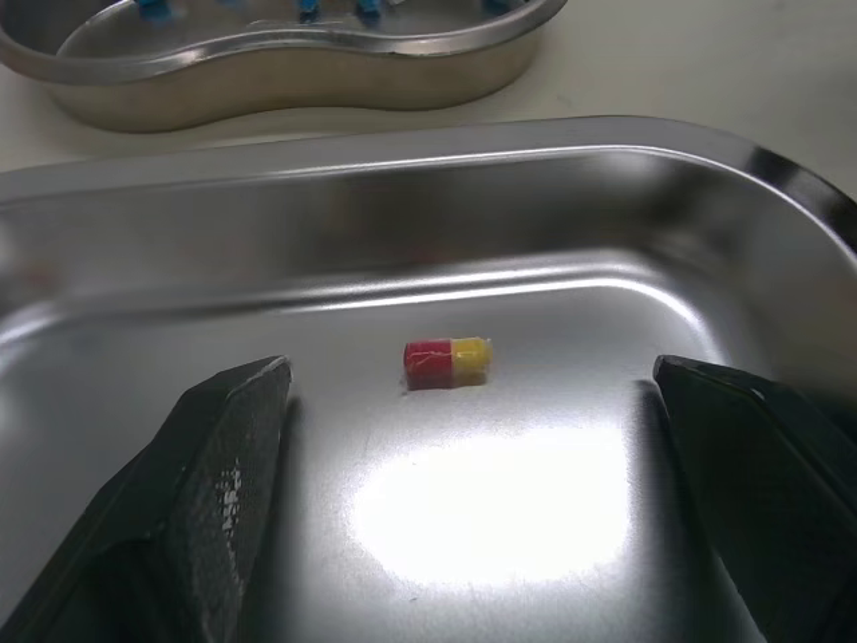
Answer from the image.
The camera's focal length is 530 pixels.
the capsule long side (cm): 1.7
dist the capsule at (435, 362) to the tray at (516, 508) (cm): 3.1
